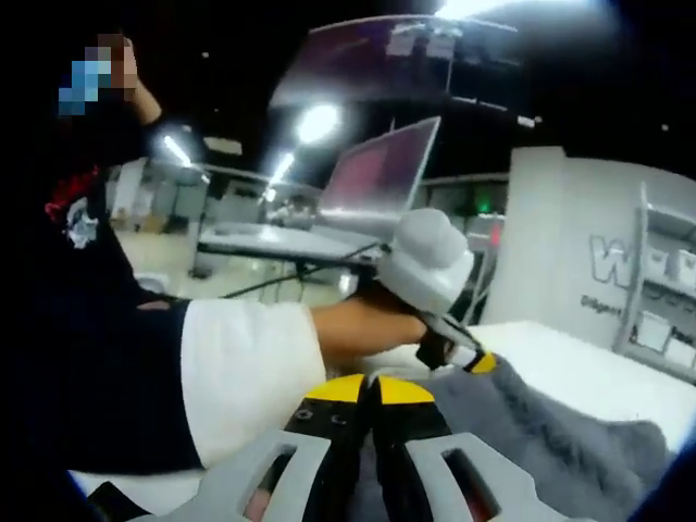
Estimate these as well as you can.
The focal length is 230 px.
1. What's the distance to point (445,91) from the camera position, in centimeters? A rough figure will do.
It's about 31 cm away.
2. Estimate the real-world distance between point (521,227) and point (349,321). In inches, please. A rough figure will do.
approx 105 in
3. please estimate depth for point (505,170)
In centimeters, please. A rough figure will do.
Somewhere near 278 cm.
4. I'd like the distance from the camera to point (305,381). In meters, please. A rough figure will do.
About 0.13 m.
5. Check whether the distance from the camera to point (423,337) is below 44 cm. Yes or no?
Yes.
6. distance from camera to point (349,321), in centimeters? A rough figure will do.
The depth is 19 cm.
